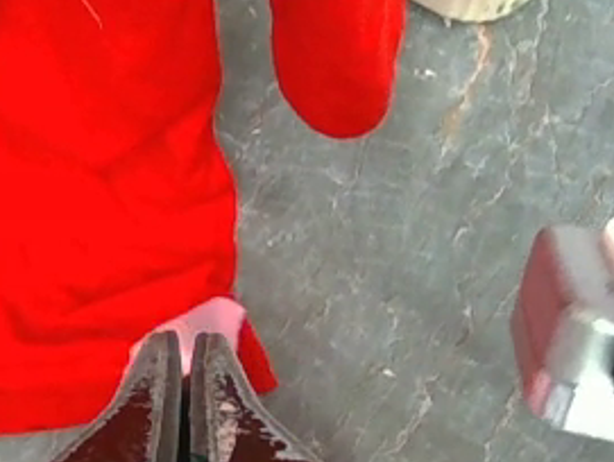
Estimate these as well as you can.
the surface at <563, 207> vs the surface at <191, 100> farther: the surface at <563, 207>
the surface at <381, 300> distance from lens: 473 mm
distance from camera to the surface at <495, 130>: 509 mm
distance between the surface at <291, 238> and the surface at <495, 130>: 131 mm
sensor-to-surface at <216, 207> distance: 474 mm
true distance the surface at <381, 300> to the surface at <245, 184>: 97 mm
